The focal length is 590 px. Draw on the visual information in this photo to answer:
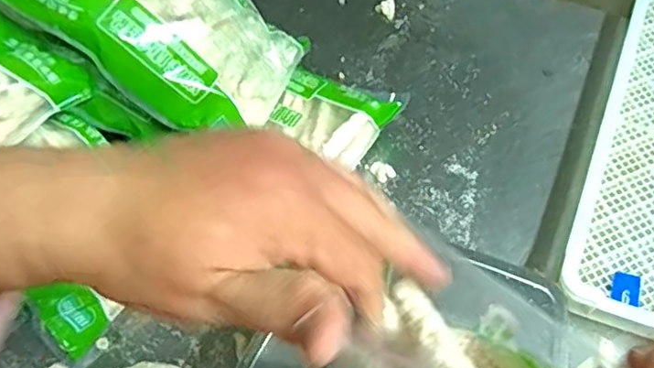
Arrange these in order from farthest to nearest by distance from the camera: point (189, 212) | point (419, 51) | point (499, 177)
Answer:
point (419, 51) → point (499, 177) → point (189, 212)

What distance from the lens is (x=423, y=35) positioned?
91.1cm

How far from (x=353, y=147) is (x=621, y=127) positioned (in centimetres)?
36.2

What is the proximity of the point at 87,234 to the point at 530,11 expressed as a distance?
86.0 centimetres

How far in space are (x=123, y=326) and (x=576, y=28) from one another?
763 mm

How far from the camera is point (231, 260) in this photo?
22.0 centimetres

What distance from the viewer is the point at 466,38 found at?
90.1cm

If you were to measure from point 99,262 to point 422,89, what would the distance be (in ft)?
2.25

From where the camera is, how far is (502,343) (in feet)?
0.89

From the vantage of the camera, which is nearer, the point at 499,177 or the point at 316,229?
the point at 316,229

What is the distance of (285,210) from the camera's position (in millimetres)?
226

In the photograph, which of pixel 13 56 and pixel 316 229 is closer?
pixel 316 229

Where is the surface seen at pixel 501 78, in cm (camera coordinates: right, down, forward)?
(25.5, -15.3, 85.2)

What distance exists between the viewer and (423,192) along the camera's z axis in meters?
0.76

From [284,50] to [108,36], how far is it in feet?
0.65

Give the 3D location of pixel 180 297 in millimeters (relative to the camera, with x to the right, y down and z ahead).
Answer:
(-52, 42, 221)

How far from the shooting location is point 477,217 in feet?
2.38

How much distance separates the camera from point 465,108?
2.708 ft

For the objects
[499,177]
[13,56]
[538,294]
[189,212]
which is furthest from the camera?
[499,177]

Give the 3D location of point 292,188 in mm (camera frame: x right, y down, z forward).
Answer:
(-12, 2, 228)

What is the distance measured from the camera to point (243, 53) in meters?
0.71

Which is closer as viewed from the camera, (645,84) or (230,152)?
(230,152)

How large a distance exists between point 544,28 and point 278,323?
83.3 cm
